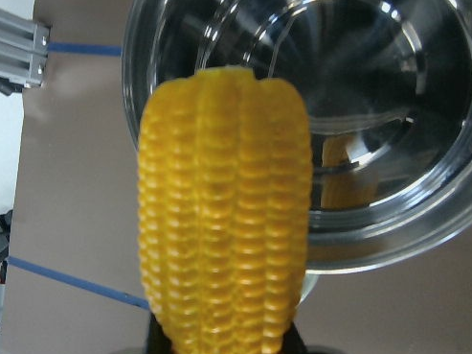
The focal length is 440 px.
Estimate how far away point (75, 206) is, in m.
0.47
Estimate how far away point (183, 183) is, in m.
0.11
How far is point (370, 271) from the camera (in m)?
0.36
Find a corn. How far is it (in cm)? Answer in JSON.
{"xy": [224, 147], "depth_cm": 10.6}
